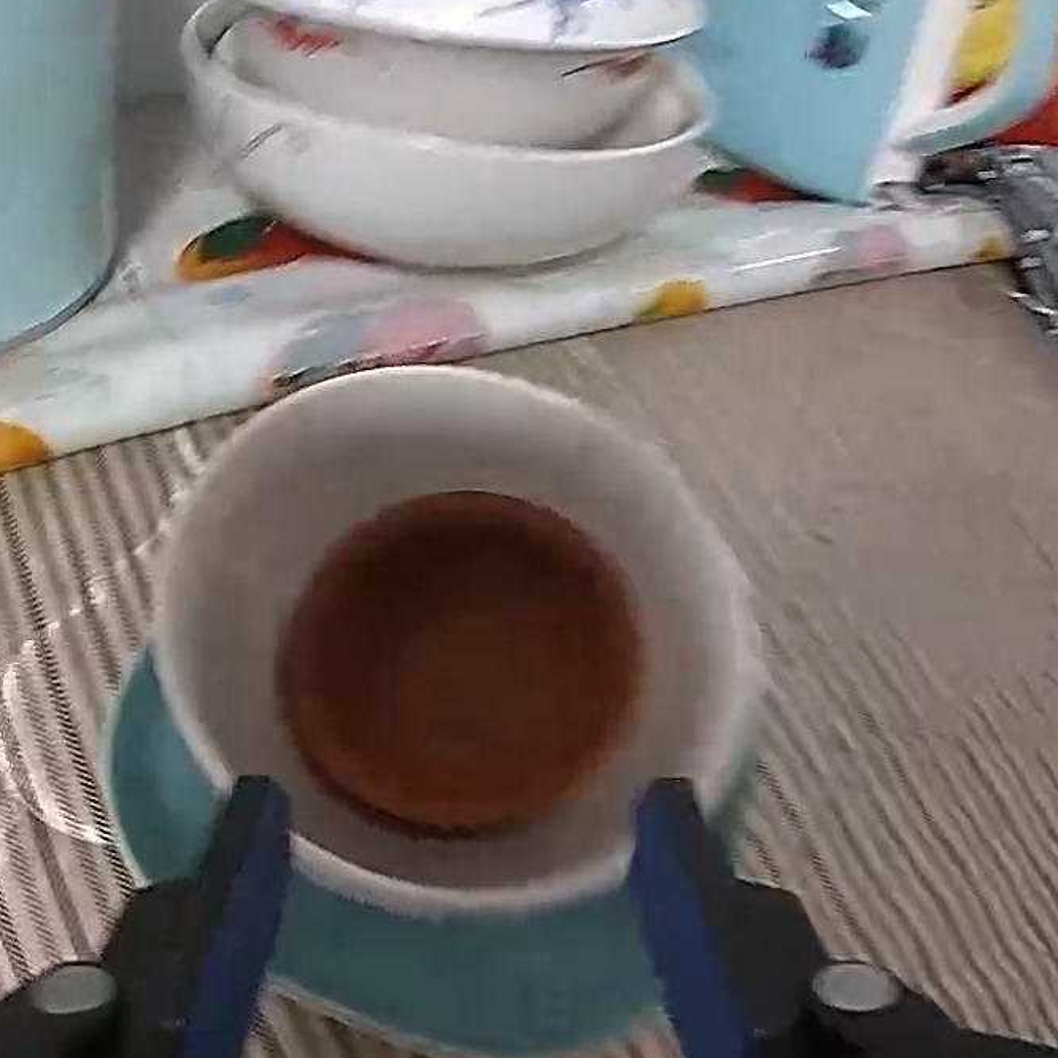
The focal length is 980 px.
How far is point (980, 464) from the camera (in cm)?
38.2
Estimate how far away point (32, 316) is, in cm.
28.4
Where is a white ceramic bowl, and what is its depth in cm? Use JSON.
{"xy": [221, 548], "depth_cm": 19.3}
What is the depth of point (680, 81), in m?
0.35
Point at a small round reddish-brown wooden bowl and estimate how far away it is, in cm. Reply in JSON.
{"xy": [459, 683], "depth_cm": 19.9}
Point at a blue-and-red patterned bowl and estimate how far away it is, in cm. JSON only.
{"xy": [445, 78], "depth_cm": 26.6}
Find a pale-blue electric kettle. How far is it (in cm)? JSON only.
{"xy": [874, 40], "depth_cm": 38.5}
